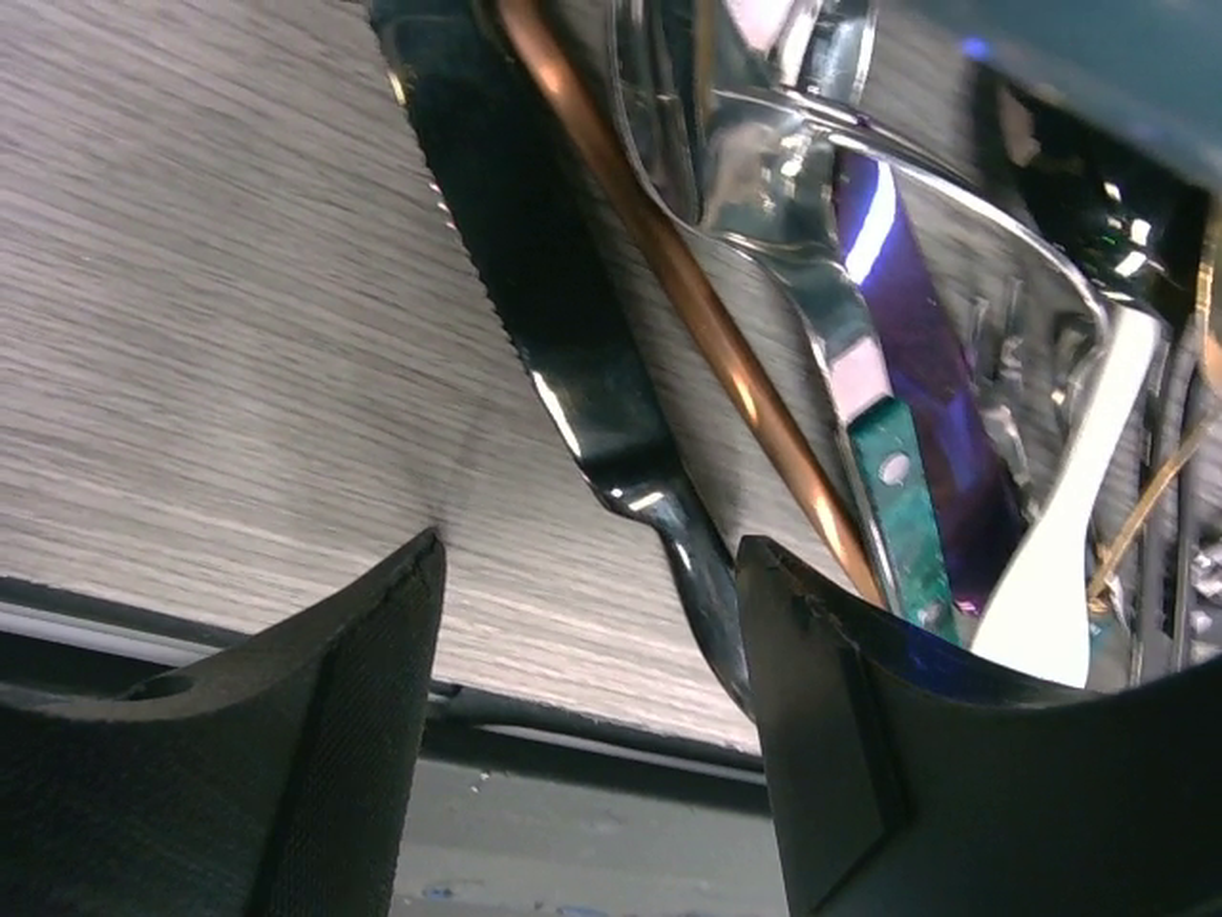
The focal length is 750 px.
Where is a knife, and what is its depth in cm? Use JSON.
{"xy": [478, 113], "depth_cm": 10.5}
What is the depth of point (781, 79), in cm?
10.1
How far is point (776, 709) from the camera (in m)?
0.121
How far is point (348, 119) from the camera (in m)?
0.105
